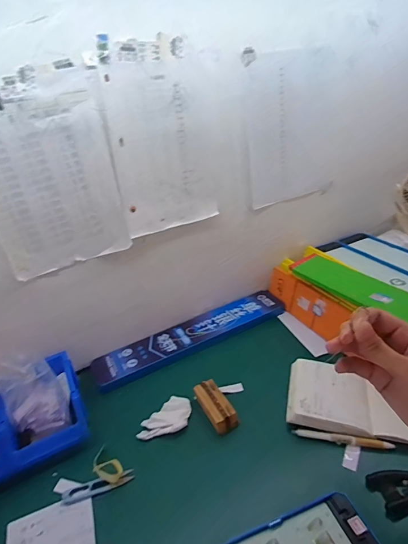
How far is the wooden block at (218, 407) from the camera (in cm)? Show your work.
Endpoints: (201, 382), (231, 430)
True span ≈ 9.7 cm
Apparent span = sqrt((231 - 201)^2 + (430 - 382)^2) = 57 px
Focal length ≈ 350 px
Distance from the camera = focal length * true span / apparent span = 350 * 9.7 / 57 = 59.6 cm
